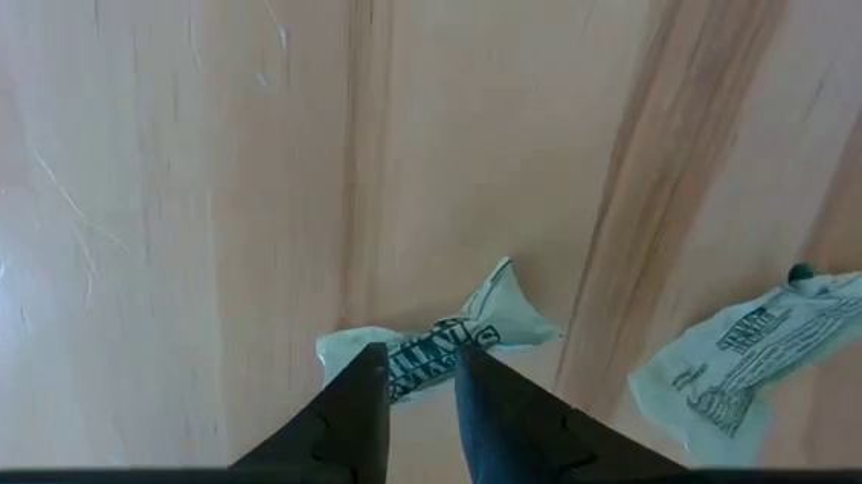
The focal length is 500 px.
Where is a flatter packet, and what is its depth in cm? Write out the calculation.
Position in the image: (697, 387)
Edges: (675, 437), (814, 275)
Apparent size = √((814 − 675)² + (437 − 275)²) = 213 px
Real size ≈ 4.7 cm
Depth = focal length × real size / apparent size = 500 × 4.7 / 213 = 11.0 cm
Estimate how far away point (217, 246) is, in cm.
11.8
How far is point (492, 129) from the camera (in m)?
0.101
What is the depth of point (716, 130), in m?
0.097
